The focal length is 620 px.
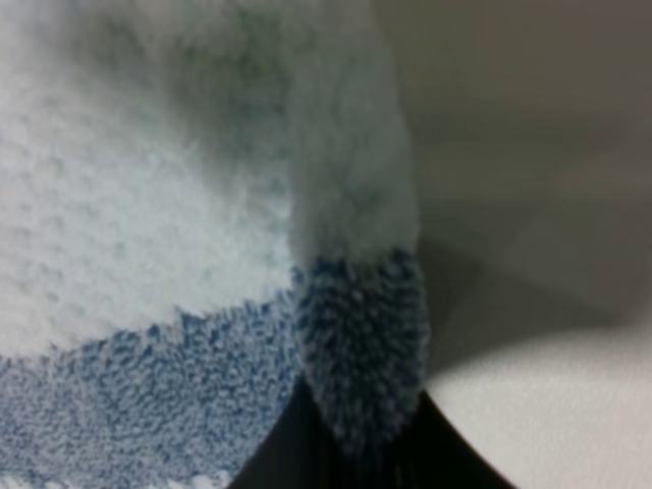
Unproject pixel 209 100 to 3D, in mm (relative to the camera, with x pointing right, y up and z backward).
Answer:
(-18, 22, -92)

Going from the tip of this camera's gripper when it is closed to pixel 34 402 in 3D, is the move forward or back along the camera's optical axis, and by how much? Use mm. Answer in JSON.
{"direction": "forward", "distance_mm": 29}

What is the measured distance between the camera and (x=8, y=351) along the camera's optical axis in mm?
145

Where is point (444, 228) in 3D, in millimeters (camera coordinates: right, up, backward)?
(18, 3, -99)

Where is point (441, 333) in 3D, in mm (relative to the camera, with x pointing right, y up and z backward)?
(20, -15, -111)

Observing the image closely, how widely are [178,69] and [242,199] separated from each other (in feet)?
0.070

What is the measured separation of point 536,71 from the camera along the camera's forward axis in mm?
83

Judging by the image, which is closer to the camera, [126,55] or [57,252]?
[126,55]

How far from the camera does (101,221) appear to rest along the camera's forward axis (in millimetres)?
113

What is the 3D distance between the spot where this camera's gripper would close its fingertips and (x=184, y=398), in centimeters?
3.5

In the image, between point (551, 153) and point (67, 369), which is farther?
point (67, 369)

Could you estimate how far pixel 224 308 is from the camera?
11.3cm

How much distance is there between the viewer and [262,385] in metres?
0.119

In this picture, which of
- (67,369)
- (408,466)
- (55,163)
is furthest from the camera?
(67,369)

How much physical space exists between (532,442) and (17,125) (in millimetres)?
110

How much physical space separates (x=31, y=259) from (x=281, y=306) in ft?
0.182

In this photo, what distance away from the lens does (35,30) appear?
0.096 metres

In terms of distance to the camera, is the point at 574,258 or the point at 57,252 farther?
the point at 57,252

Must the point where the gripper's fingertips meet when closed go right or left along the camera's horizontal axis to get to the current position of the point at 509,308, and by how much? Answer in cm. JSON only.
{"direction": "right", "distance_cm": 2.6}

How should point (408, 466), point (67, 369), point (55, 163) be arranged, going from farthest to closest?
1. point (67, 369)
2. point (55, 163)
3. point (408, 466)

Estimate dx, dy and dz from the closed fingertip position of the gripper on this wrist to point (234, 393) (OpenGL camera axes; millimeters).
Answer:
(-23, 1, 0)

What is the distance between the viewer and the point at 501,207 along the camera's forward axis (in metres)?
0.095

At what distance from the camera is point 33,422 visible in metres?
0.158

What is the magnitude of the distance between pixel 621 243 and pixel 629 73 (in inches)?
1.01

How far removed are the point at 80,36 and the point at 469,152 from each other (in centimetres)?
6.0

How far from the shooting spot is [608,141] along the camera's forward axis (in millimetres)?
84

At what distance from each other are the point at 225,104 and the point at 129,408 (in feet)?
0.260
